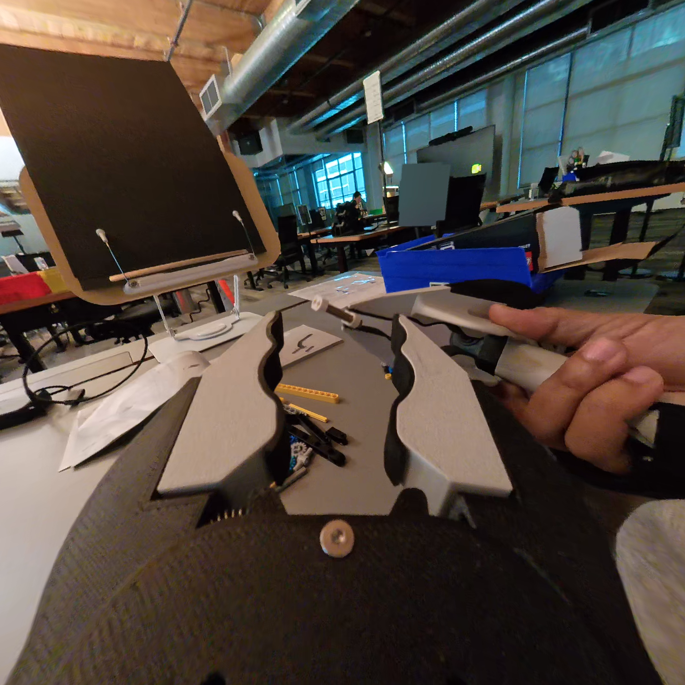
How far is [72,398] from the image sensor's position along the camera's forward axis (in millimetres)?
416

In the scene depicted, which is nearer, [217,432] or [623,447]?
[217,432]

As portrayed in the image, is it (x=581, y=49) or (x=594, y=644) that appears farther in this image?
(x=581, y=49)

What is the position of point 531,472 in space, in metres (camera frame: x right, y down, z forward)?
(0.043, 0.029, 0.065)

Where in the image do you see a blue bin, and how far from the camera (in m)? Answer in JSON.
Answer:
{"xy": [456, 270], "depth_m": 0.483}

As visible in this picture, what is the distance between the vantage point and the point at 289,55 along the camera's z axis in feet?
10.409

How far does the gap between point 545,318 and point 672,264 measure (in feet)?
11.609

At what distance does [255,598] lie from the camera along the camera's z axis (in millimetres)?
43

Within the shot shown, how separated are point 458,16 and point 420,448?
17.814 feet

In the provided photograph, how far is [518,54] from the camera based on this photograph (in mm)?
4452

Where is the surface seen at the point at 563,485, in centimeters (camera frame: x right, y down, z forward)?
(4.8, 3.1, 6.3)

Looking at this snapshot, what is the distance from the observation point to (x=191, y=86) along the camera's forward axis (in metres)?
4.385

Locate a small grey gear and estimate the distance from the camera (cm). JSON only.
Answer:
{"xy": [299, 450], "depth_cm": 24.8}

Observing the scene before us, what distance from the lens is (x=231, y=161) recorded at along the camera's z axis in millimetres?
561

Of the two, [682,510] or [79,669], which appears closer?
[79,669]

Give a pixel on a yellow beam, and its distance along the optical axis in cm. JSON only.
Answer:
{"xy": [307, 392], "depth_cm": 32.8}

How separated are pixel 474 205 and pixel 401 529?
2860 mm

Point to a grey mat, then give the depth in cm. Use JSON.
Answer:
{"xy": [352, 482], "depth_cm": 21.9}

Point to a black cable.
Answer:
(74,370)

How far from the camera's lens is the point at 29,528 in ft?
0.749

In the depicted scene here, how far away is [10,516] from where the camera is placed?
0.243 meters

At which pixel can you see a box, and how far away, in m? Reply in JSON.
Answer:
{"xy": [519, 237], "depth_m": 0.447}

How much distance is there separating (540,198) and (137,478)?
6.535 ft
